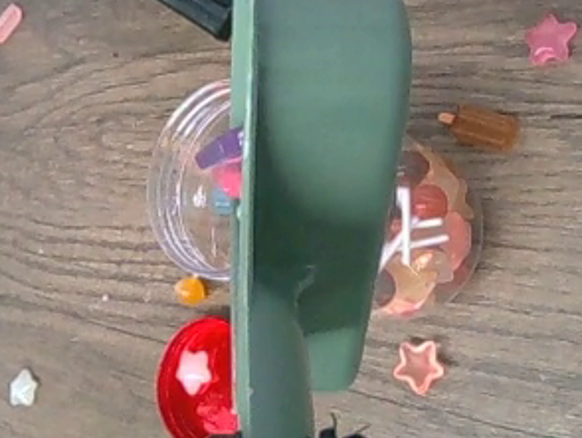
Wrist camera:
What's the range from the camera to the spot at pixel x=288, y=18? 104 millimetres.
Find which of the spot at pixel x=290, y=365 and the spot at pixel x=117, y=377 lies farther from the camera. The spot at pixel x=117, y=377.
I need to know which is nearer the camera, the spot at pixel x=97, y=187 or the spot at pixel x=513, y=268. The spot at pixel x=513, y=268.
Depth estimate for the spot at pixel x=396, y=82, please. 109 millimetres.
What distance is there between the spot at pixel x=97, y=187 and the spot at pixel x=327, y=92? 373 millimetres.
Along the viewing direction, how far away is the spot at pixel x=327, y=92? 106 millimetres.
